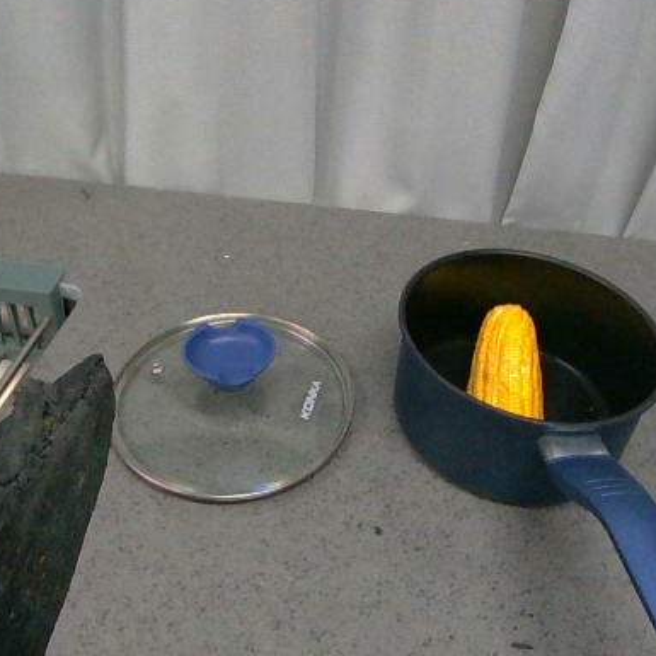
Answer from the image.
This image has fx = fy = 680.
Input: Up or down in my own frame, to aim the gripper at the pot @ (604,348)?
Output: Move down.
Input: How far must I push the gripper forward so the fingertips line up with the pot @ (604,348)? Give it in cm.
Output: I'd say 31 centimeters.
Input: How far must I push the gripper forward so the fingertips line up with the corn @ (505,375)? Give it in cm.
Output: I'd say 25 centimeters.
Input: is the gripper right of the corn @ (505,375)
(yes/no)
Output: No.
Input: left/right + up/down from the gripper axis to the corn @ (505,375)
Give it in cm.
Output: Go 10 centimeters right and 21 centimeters down.
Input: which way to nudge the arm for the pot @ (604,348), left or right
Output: Looks like right.
